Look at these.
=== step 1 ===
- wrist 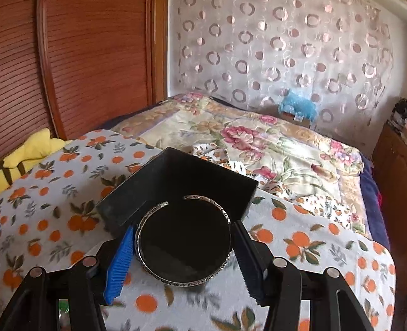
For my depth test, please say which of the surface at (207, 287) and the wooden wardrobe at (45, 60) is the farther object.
the wooden wardrobe at (45, 60)
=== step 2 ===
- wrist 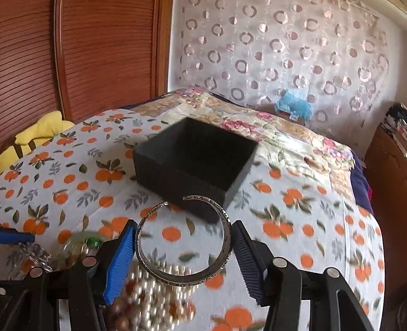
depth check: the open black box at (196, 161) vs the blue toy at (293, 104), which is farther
the blue toy
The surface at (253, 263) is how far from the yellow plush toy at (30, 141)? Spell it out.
seventy-three centimetres
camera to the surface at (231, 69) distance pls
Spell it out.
one hundred ninety centimetres
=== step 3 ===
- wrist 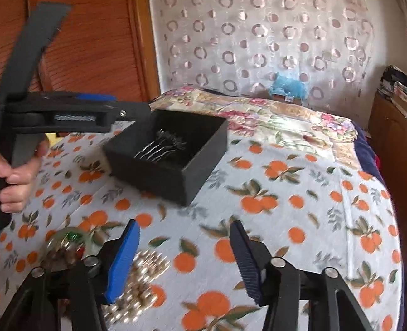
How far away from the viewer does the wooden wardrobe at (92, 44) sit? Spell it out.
seventy-nine centimetres
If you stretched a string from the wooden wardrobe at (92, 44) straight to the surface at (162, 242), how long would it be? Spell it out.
one hundred thirteen centimetres
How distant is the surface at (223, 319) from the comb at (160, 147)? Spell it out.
twenty-five centimetres
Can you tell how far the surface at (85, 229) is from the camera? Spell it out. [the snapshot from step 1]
twenty centimetres
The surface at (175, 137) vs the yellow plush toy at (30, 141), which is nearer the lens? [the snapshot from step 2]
the surface at (175, 137)
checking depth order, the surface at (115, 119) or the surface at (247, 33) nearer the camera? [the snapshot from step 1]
the surface at (115, 119)
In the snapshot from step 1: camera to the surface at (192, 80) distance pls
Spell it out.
two hundred eight centimetres
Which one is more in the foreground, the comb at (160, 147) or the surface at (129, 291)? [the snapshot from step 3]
the surface at (129, 291)
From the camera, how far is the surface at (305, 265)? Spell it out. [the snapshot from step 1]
nineteen centimetres
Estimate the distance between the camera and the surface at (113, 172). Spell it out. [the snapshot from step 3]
twenty-five centimetres
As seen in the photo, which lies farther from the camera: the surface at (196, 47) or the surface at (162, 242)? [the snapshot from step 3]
the surface at (196, 47)
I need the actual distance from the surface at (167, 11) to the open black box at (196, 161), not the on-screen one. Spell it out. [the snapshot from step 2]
two hundred twenty-four centimetres
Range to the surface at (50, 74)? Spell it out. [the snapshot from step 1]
fifty-six centimetres
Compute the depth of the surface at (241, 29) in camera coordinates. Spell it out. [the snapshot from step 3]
one hundred fifty-five centimetres
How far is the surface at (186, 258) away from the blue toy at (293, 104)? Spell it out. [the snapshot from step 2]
one hundred ninety-seven centimetres
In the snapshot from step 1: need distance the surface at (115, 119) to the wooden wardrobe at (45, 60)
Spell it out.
fifty-five centimetres
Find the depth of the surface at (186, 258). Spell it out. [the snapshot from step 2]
eighteen centimetres
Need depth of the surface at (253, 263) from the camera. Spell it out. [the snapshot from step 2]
seven centimetres
